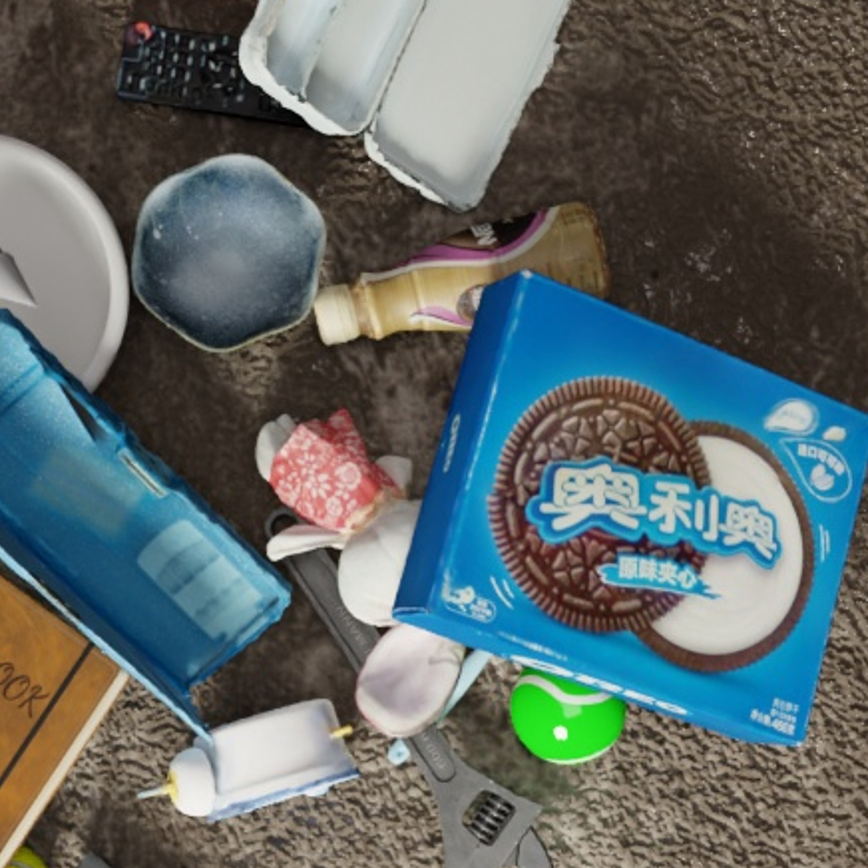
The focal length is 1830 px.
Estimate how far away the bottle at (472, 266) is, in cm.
104.2
